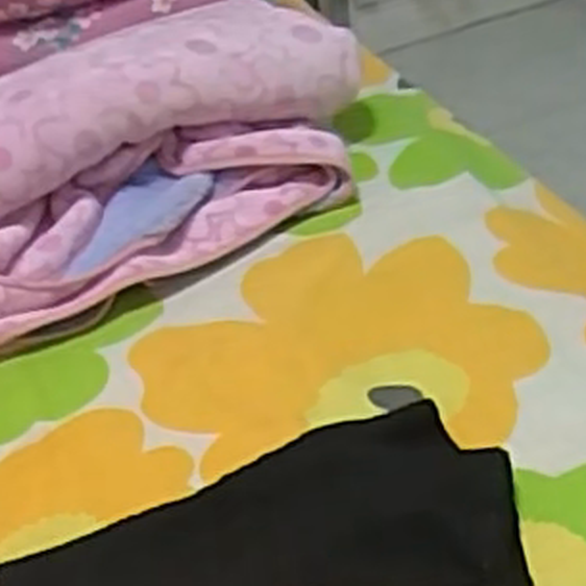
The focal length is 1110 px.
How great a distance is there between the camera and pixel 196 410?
0.92 metres

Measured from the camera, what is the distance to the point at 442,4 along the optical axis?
2.48 m

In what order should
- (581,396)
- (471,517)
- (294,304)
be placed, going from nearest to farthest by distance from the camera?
(471,517), (581,396), (294,304)

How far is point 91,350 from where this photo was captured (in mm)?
990

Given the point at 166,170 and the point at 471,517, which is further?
the point at 166,170

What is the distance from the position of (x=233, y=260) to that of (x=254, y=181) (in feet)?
0.30

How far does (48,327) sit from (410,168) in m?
0.41

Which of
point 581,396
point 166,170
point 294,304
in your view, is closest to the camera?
point 581,396

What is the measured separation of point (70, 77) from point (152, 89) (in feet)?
0.27

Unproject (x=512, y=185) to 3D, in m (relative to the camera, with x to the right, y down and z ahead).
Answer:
(0.214, -0.105, 1.121)

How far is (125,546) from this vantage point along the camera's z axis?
2.538ft

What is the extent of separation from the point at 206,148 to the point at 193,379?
28.1 centimetres

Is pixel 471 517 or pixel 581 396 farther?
pixel 581 396

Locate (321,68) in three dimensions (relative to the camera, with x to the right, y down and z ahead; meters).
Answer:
(0.028, -0.229, 1.155)

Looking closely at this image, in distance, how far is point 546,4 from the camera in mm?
2462

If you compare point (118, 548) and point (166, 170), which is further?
point (166, 170)

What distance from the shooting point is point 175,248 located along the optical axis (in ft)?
3.45

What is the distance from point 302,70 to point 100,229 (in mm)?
272

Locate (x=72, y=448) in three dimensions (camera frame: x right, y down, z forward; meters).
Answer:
(-0.182, 0.128, 0.895)

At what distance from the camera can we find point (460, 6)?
8.144 ft

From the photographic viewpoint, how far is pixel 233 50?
1.12 metres

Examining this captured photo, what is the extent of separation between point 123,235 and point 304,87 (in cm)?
25.4

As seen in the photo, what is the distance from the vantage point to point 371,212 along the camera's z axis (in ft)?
3.65
